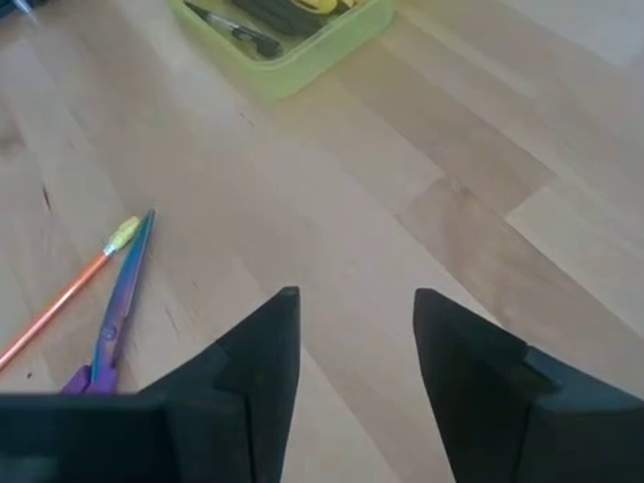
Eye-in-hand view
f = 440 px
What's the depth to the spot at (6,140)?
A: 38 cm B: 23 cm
A: 38 cm

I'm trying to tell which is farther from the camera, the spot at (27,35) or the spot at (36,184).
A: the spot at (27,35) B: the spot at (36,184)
A: the spot at (27,35)

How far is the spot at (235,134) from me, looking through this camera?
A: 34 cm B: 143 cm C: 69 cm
A: 34 cm

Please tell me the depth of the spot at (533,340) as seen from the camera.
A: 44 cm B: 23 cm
B: 23 cm

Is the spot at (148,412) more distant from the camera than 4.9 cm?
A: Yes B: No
B: No

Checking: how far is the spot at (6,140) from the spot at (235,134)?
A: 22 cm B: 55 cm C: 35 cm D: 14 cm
A: 22 cm

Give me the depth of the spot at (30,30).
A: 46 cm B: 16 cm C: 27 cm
A: 46 cm

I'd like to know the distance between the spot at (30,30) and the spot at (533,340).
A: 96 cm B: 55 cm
B: 55 cm

